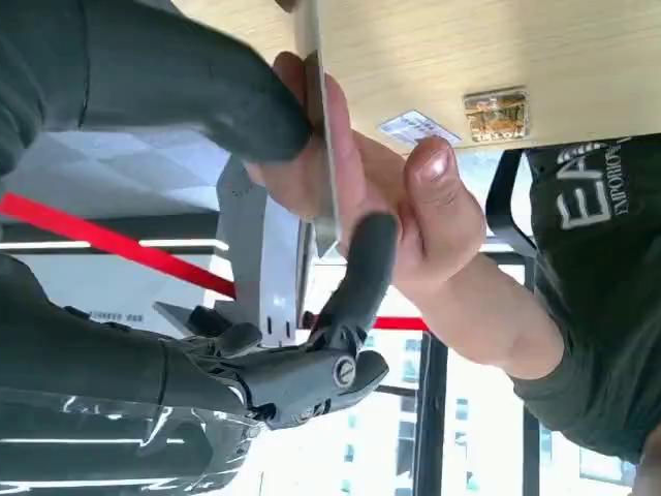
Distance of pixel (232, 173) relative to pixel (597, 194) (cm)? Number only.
97.5
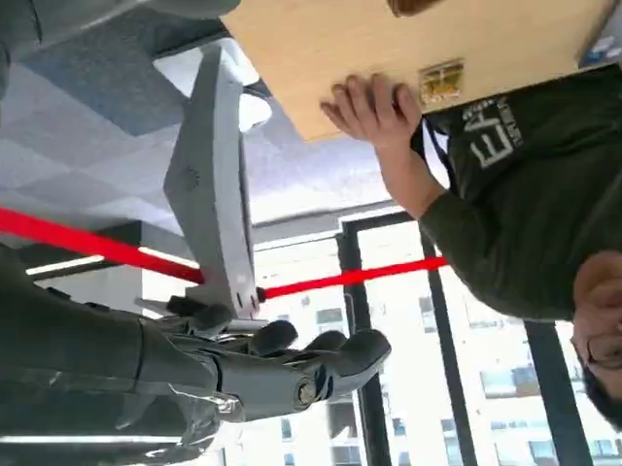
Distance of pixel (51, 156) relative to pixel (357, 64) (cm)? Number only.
210.2
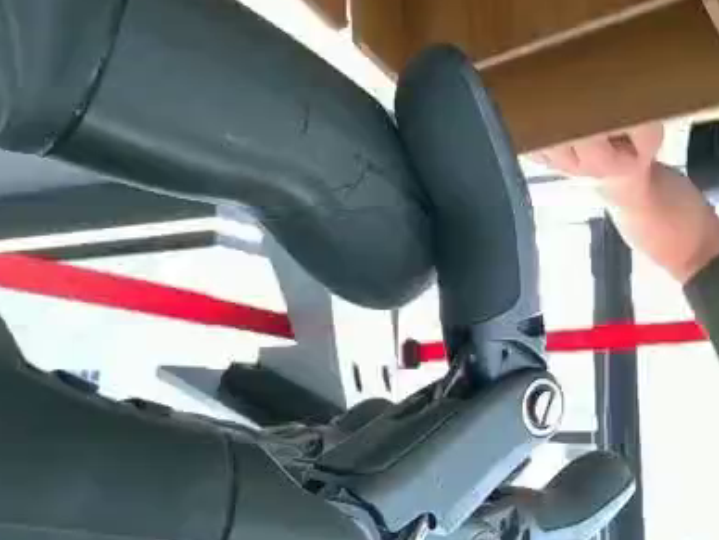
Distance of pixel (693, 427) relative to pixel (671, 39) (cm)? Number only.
331.9
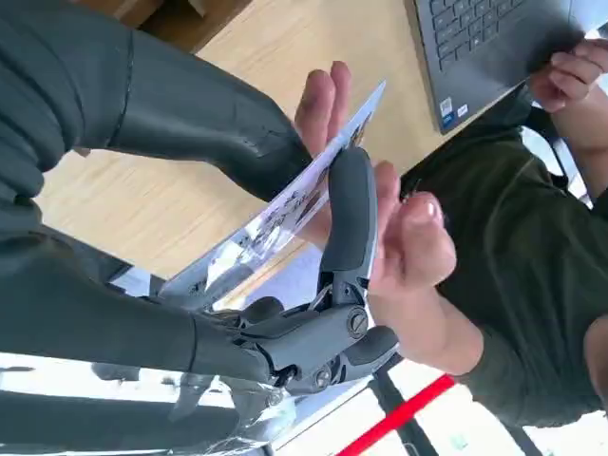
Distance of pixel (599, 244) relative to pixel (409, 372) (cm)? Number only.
275.6
